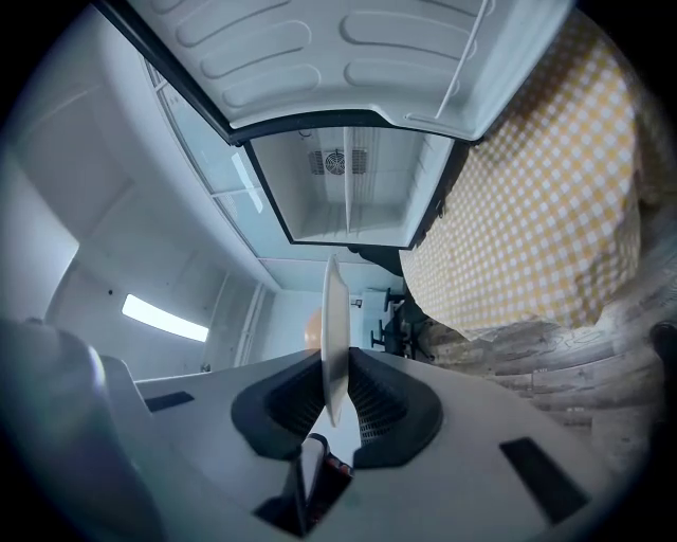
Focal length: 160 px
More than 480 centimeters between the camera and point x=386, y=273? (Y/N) N.
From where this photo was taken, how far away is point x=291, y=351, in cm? 270.4 centimeters.
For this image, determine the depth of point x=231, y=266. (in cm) 255.1 centimeters.
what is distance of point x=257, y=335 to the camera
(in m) 2.857 meters.
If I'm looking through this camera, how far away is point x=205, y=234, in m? 1.815 meters.
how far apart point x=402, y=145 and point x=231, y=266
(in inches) 119.9 inches.
